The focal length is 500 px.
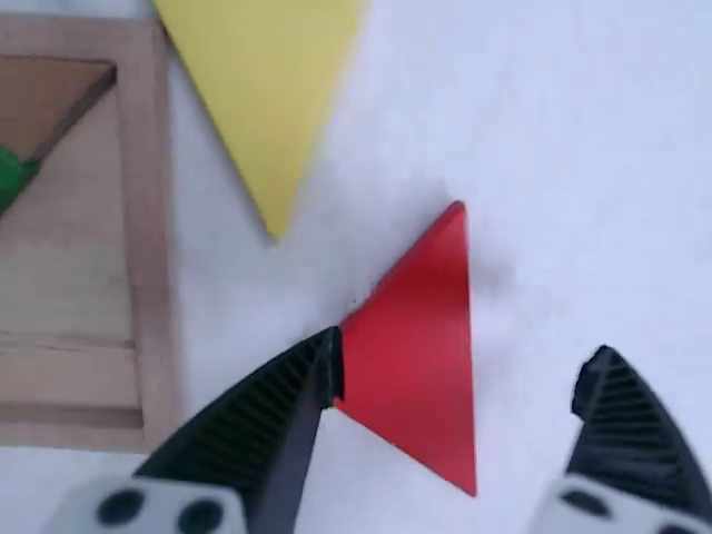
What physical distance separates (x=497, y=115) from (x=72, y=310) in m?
0.129

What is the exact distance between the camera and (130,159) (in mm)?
123

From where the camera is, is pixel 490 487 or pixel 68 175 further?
pixel 490 487

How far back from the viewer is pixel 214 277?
142 millimetres

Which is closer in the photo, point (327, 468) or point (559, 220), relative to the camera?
point (559, 220)

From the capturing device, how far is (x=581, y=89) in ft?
0.408

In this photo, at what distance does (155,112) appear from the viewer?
11.9 cm

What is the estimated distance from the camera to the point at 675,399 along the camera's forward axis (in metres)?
0.152

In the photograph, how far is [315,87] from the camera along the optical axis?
11.9 cm

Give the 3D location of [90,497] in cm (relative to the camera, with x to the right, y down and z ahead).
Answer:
(-4.0, 3.3, 7.2)

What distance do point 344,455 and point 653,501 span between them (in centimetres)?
10.3

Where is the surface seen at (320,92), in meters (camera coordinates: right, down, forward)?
(-0.011, -0.042, 0.119)

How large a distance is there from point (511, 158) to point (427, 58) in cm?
3.3

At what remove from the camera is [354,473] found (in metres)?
0.164

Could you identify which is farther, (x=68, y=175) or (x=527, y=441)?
(x=527, y=441)

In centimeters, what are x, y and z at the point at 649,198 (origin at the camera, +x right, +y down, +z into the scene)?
(7.4, -1.8, 13.2)

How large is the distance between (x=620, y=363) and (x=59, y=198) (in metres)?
0.143

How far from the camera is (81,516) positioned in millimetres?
69

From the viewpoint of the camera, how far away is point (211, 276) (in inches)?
5.57

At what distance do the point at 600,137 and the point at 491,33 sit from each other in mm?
38

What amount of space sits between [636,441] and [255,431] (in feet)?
0.220
